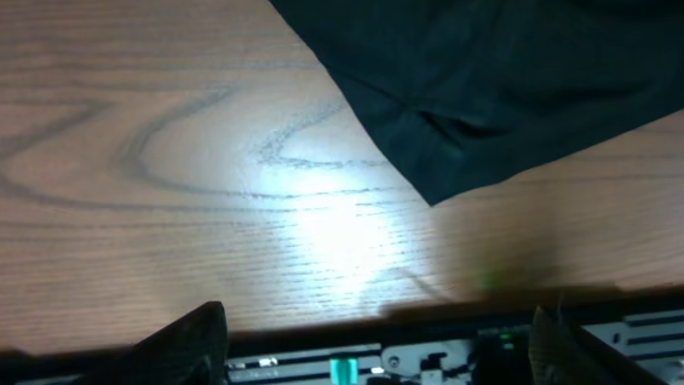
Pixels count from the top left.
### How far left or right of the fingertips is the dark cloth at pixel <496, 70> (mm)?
Right: 74 mm.

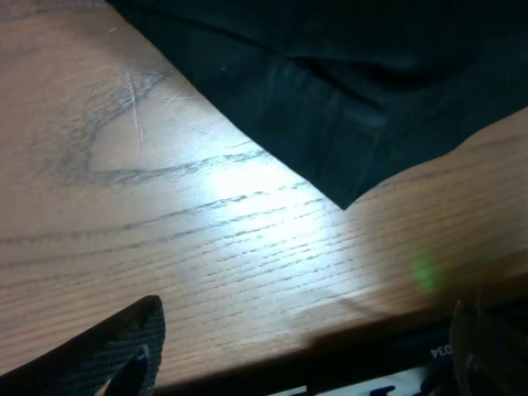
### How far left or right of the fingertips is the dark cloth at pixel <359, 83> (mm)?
Right: 20 mm.

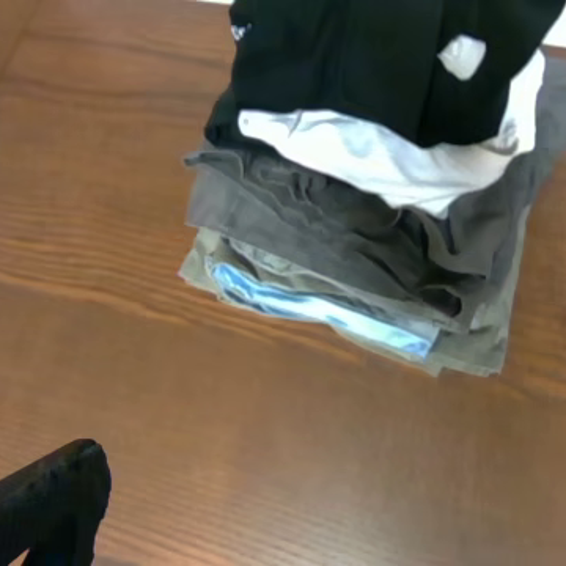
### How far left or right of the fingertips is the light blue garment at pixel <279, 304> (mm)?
Left: 57 mm.

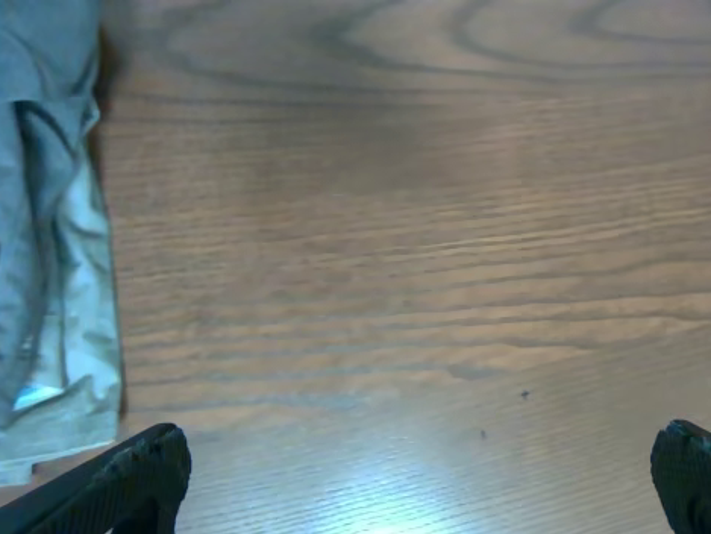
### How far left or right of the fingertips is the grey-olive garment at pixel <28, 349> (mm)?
Left: 191 mm.

